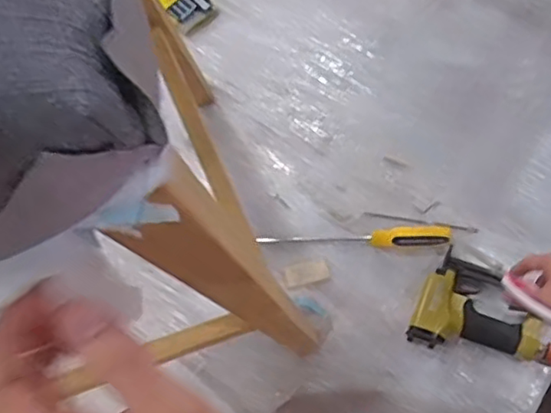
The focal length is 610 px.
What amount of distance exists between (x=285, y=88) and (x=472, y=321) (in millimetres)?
462

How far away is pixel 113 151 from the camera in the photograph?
24.5 centimetres

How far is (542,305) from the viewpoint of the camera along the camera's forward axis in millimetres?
608

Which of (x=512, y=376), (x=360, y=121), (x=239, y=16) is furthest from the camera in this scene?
(x=239, y=16)

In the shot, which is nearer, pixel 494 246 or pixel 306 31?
pixel 494 246

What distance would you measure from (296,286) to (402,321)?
6.05 inches

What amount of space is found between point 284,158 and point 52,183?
710mm

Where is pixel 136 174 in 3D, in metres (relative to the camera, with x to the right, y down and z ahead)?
(-0.053, -0.012, 0.259)

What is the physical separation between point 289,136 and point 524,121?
362 millimetres

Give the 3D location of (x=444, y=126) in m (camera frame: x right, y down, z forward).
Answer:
(0.258, -0.122, 0.913)

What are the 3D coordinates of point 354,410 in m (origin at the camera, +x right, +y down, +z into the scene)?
(0.105, 0.270, 0.797)

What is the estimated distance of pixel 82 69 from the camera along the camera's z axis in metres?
0.229

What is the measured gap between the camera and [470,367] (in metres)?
0.783

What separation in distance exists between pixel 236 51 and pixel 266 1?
0.103 m

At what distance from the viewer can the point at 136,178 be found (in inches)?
10.21

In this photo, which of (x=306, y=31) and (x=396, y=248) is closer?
(x=396, y=248)

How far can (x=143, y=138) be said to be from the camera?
0.832 ft

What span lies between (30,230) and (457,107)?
77.9 centimetres

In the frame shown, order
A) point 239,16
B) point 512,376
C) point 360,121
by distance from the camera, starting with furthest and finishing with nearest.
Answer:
point 239,16 → point 360,121 → point 512,376

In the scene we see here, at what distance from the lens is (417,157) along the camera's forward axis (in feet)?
2.963

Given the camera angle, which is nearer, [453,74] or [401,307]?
[401,307]

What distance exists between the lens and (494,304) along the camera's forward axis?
79.7 cm

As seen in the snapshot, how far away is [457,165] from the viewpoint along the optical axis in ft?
2.902
